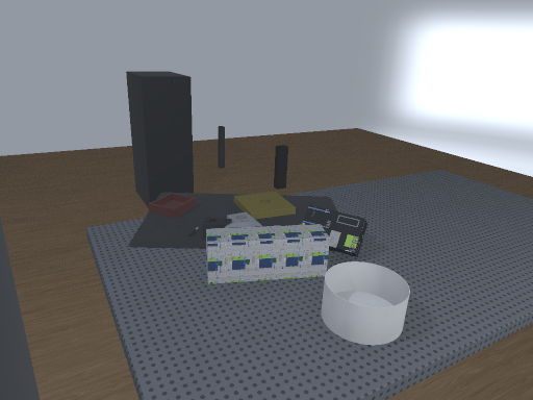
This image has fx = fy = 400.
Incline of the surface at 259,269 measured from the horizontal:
90 degrees
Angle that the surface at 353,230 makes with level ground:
53 degrees
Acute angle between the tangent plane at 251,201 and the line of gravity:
90 degrees
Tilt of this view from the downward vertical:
69 degrees
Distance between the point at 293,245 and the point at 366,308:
204 millimeters
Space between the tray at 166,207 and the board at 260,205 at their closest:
110 millimeters
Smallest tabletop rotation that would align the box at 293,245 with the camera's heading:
79 degrees
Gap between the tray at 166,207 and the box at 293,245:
259 millimeters
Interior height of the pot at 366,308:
61 millimeters
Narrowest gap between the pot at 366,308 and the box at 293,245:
64 millimeters
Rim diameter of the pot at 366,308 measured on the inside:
134 millimeters
